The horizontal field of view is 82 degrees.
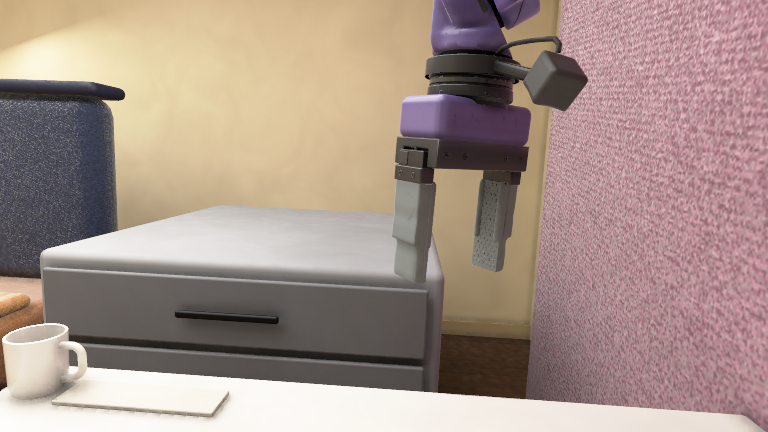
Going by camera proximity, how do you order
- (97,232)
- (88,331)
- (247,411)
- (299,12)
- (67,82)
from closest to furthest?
(247,411), (88,331), (67,82), (97,232), (299,12)

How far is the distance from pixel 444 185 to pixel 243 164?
4.259 feet

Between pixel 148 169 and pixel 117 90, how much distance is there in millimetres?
963

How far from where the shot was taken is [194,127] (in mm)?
2845

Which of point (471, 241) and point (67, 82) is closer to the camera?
point (67, 82)

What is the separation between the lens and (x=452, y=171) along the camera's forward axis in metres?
2.779

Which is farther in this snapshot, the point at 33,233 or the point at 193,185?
the point at 193,185

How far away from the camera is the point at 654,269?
3.037 feet

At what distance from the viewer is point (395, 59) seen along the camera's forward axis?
8.895 ft

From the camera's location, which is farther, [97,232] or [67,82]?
[97,232]

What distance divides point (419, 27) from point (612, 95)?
176.6cm

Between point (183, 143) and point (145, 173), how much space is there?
0.332m

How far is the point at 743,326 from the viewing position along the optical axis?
0.675 metres

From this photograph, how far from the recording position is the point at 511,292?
2858 mm

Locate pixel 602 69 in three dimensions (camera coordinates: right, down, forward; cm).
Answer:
(61.0, -40.9, 123.5)

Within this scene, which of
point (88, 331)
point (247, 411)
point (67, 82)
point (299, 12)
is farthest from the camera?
point (299, 12)

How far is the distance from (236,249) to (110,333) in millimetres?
369

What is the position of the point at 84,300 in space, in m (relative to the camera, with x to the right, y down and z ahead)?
(-0.761, 0.215, 1.125)

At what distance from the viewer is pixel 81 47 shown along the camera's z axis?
9.262 feet

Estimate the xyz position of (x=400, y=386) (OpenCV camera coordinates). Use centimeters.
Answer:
(4.1, 42.4, 110.2)

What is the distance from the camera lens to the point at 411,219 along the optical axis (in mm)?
316

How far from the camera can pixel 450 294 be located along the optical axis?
2.885m

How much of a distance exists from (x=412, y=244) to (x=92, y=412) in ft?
1.850
